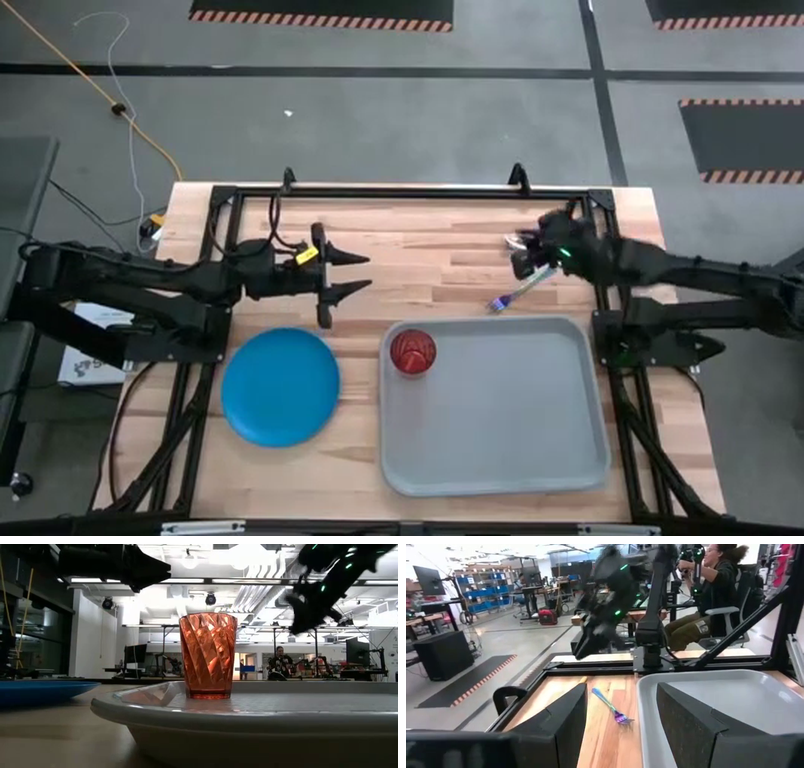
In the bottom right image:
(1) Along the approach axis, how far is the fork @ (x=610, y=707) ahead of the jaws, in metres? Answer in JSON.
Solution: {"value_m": 0.345}
